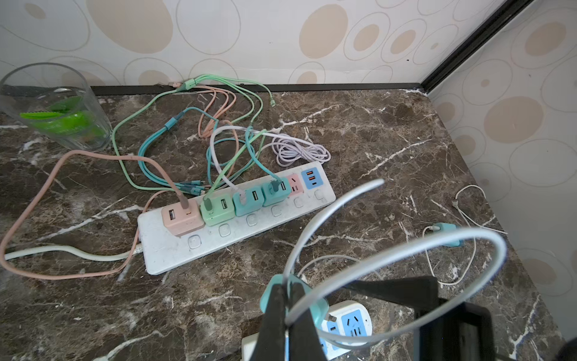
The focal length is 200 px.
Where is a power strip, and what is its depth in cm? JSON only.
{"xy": [169, 251], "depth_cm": 26.7}
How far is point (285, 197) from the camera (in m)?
0.30
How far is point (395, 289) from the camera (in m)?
0.15
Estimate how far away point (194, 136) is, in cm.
36.6
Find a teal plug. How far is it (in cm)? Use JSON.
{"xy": [253, 199], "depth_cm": 27.4}
